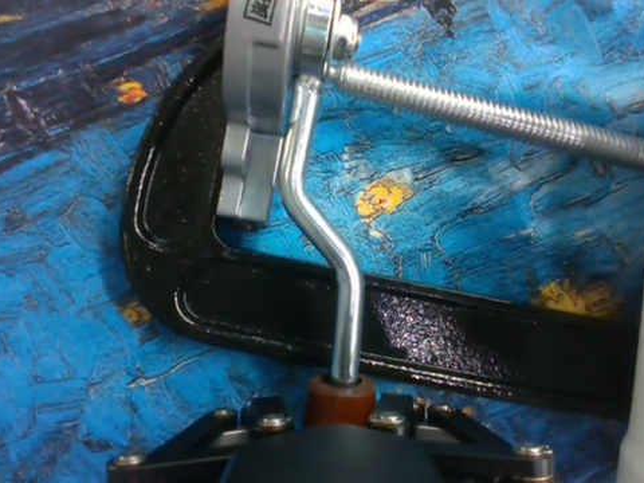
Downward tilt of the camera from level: 86 degrees
